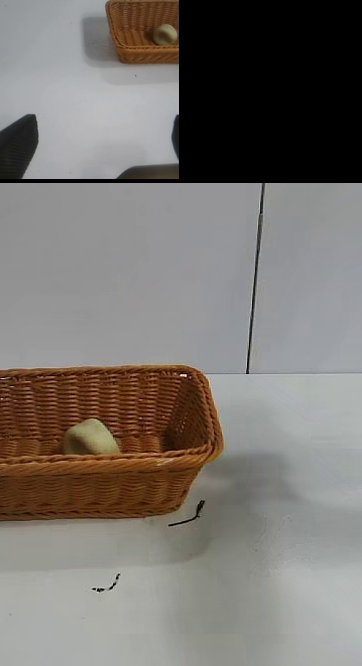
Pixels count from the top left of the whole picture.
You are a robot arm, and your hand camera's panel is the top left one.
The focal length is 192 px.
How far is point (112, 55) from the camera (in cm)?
45.3
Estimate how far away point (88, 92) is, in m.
0.386
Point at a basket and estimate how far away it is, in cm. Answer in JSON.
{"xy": [153, 56], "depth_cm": 40.1}
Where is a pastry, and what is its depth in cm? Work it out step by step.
Location: (164, 34)
Edges: (153, 34), (177, 34)
Apparent span = 177 - 153 = 24 px
Real span ≈ 5.8 cm
Depth = focal length · real span / apparent span = 192 · 5.8 / 24 = 46.4 cm
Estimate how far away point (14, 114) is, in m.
0.342
